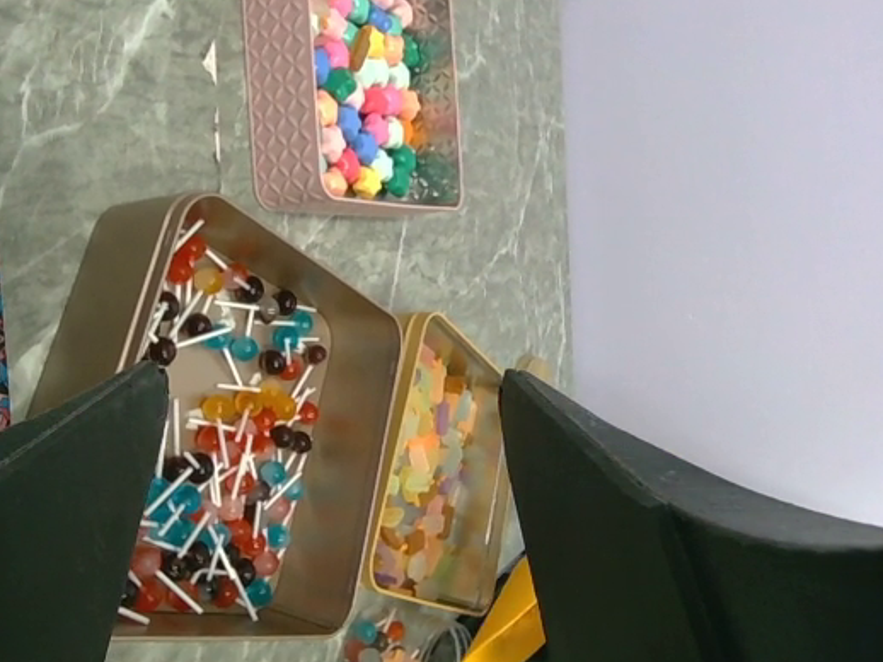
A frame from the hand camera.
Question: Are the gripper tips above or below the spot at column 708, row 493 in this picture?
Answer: In the picture, the gripper tips are above the spot at column 708, row 493.

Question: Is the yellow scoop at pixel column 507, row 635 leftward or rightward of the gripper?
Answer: Going by the photo, right.

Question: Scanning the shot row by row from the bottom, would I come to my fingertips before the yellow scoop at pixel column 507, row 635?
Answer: No.

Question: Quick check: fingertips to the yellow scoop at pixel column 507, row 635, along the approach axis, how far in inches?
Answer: Approx. 1.2 in.

